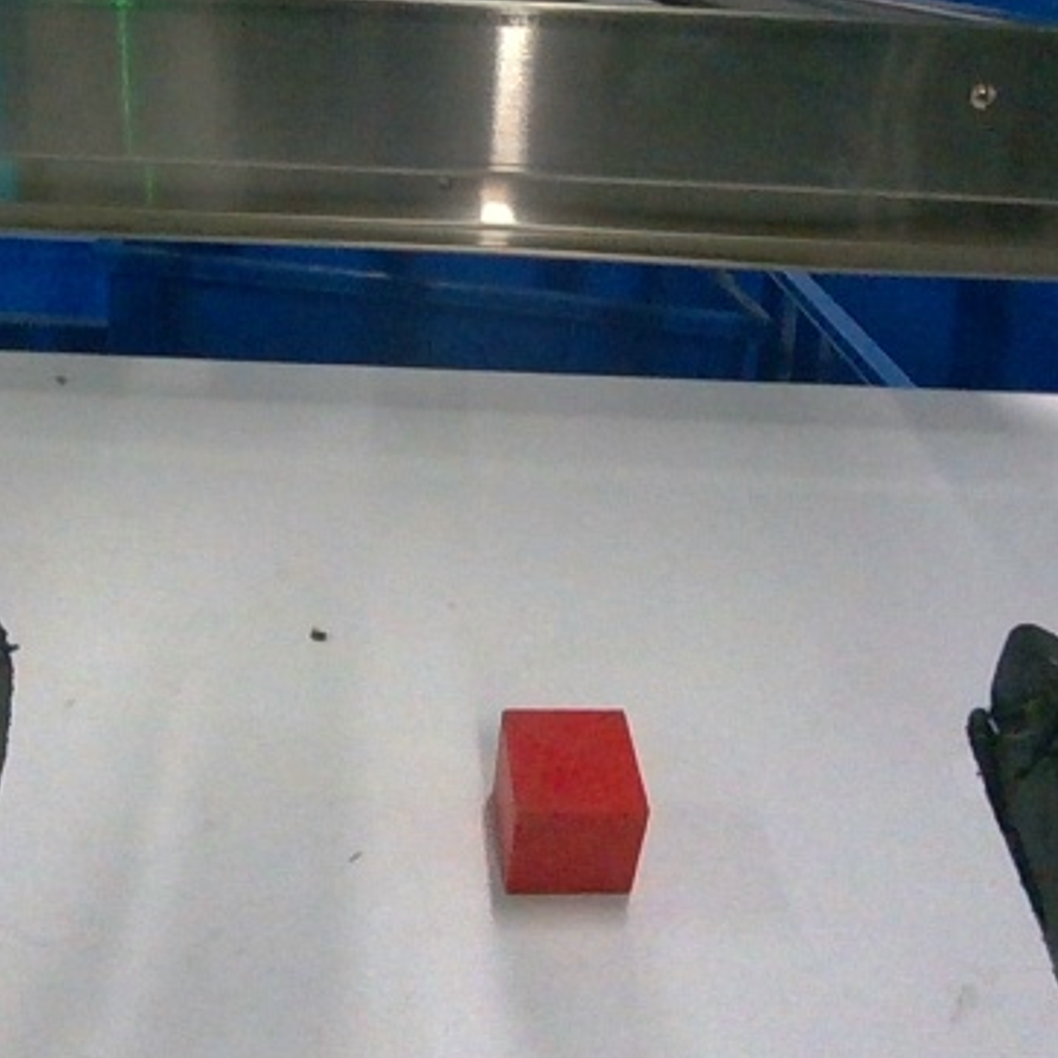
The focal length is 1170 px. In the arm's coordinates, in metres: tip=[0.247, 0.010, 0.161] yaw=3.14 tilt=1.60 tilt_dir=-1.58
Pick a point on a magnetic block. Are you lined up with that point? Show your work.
Magnetic block: pixel (572, 797)
Going straight down, the gripper lands: below the image
Offset right in the image ≈ 0.041 m
Offset up in the image ≈ 0.137 m
Image right, in the arm's axes = (cos(yaw), sin(yaw)) = (cos(3.14), sin(3.14)) = (-1.000, 0.002)
Image up, in the arm's axes = (-sin(yaw), cos(yaw)) = (-0.002, -1.000)
Move = offset right × image right + offset up × image up = 0.041 × (-1.000, 0.002) + 0.137 × (-0.002, -1.000) = (-0.041, -0.137) m
New position = tip + move = (0.247, 0.010) + (-0.041, -0.137) = (0.206, -0.127) m
Length of the move = √((-0.041)² + (-0.137)²) = 0.143 m
Lined up (within 0.02 m)? 0.143 ≥ 0.02, so no
